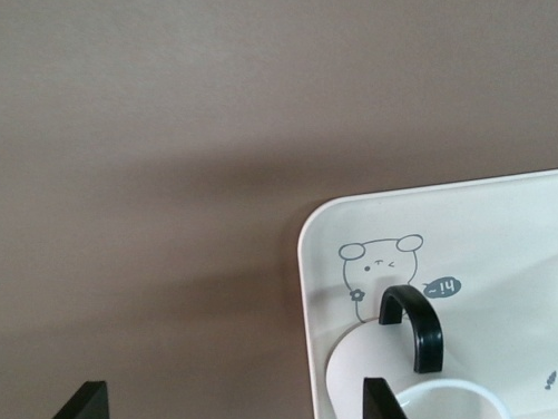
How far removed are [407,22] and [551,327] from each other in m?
0.25

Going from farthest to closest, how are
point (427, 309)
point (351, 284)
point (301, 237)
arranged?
point (351, 284) > point (301, 237) > point (427, 309)

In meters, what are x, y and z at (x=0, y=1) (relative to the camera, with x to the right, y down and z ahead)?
(-0.156, -0.116, 0.239)

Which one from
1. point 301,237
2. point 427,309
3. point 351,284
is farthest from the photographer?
point 351,284

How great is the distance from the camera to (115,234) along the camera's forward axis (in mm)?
274

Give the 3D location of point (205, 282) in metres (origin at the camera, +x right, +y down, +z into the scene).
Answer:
(-0.050, 0.049, 0.289)

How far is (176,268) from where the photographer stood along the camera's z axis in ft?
0.93

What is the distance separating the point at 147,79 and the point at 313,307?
0.18 metres

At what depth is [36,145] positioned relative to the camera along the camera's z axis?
10.09 inches

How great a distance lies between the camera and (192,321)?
0.963ft

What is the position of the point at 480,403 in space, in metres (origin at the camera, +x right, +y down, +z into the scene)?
(0.118, 0.114, 0.251)

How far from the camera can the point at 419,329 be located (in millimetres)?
240

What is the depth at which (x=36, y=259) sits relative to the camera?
0.27 metres

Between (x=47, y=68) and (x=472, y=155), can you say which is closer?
(x=47, y=68)

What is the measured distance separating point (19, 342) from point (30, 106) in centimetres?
15.6

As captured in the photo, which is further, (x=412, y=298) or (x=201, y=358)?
(x=201, y=358)

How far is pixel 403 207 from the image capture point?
29.4 centimetres

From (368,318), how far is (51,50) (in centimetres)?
26.6

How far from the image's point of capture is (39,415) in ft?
0.96

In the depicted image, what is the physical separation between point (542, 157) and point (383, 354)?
0.17 meters

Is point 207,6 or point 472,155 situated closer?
point 207,6

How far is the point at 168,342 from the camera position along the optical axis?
294 millimetres

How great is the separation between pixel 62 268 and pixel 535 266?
1.085 feet
